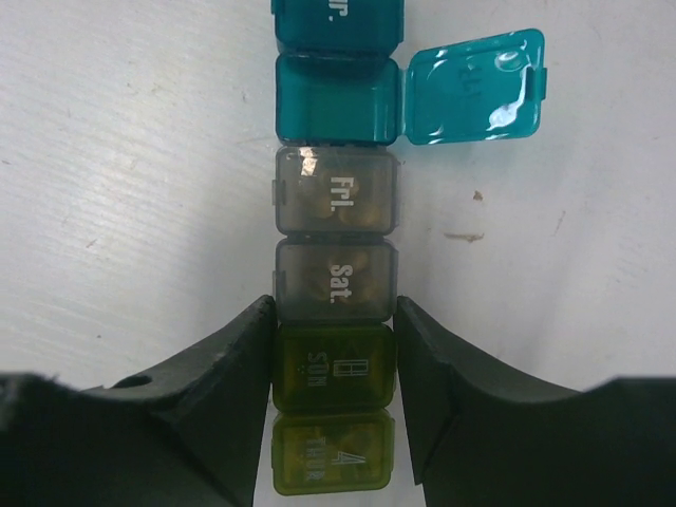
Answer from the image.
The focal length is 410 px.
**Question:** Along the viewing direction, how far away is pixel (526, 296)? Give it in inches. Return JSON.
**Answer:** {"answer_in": 6.5}

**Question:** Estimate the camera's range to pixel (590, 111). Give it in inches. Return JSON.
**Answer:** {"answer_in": 6.3}

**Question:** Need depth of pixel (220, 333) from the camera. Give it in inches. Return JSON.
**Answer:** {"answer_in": 4.2}

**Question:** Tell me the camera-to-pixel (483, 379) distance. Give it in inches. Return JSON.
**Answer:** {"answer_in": 3.0}

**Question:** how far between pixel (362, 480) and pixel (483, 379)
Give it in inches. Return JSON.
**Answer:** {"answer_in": 3.1}

